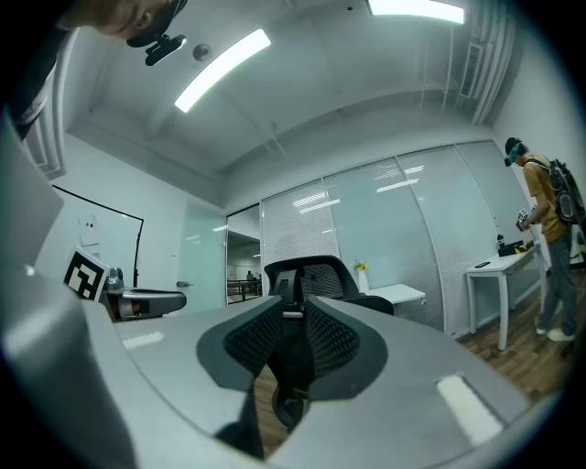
Q1. For this image, determine the depth of the point at x=314, y=164.
a. 2.0 m
b. 1.4 m
A1. a. 2.0 m

Q2. Guess how far the point at x=196, y=263 is from the lens.
a. 0.9 m
b. 1.9 m
c. 4.0 m
A2. b. 1.9 m

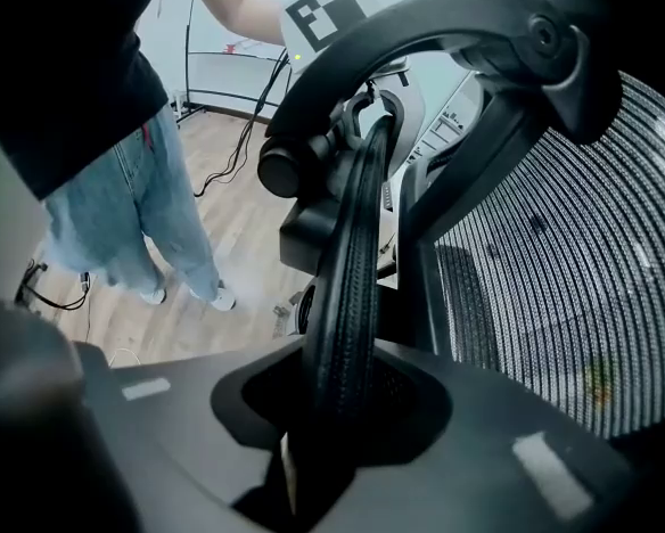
Q3. For this image, determine the depth of the point at x=237, y=204.
a. 8.7 m
b. 1.1 m
c. 4.4 m
d. 2.2 m
A3. b. 1.1 m

Q4. Guess how far the point at x=286, y=276 is from the lens.
a. 1.1 m
b. 2.1 m
A4. a. 1.1 m

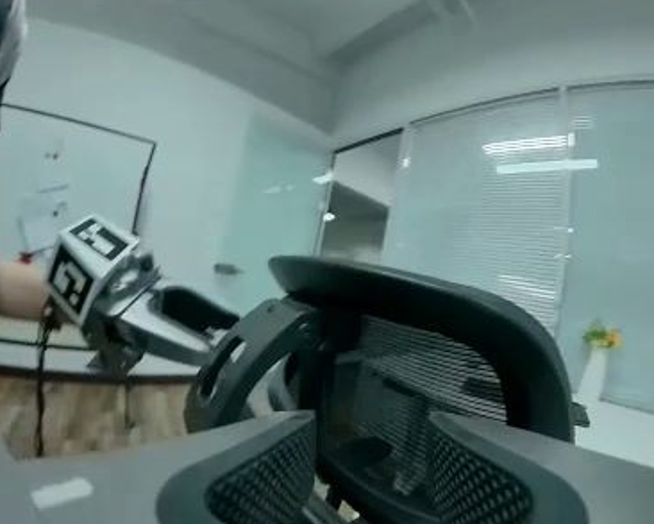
Q5. For this image, determine the depth of the point at x=579, y=226.
a. 0.9 m
b. 1.6 m
c. 0.5 m
A5. a. 0.9 m

Q6. Guess how far the point at x=138, y=263 is from the lens.
a. 0.3 m
b. 0.4 m
A6. a. 0.3 m

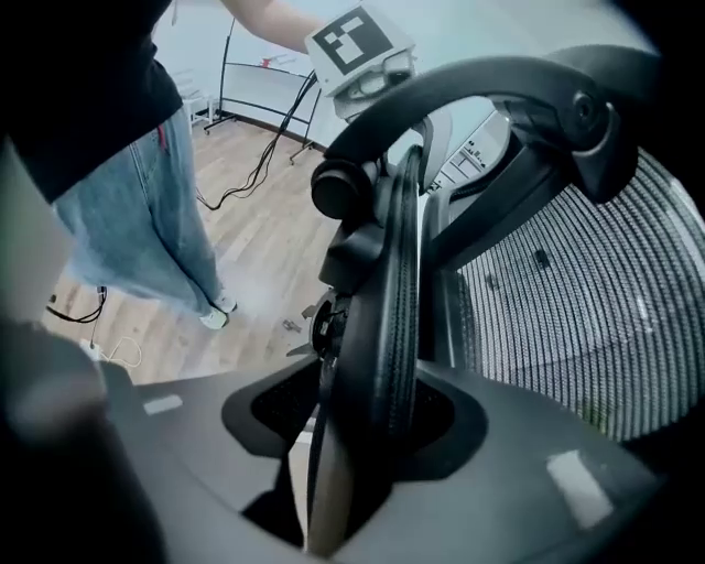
Q7. For this image, determine the depth of the point at x=241, y=145.
a. 1.3 m
b. 6.0 m
c. 2.2 m
d. 3.6 m
A7. a. 1.3 m

Q8. Guess how far the point at x=313, y=291 is from the lens.
a. 2.1 m
b. 1.1 m
A8. b. 1.1 m

